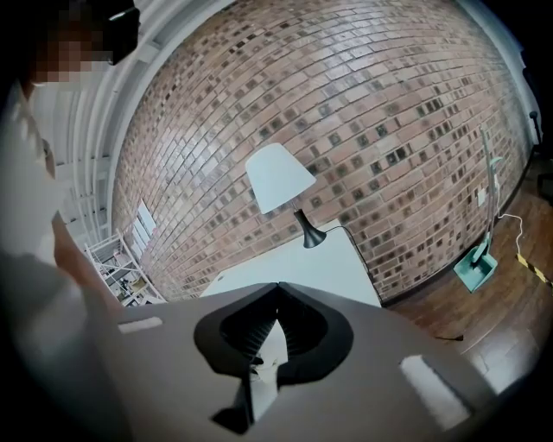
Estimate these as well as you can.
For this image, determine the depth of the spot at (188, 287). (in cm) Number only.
108.3
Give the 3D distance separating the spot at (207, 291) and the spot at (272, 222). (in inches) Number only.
21.3
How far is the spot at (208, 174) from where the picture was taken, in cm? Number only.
61.8
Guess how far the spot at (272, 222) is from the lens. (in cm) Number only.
62.0
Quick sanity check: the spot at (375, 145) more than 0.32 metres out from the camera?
yes
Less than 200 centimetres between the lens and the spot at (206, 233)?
yes
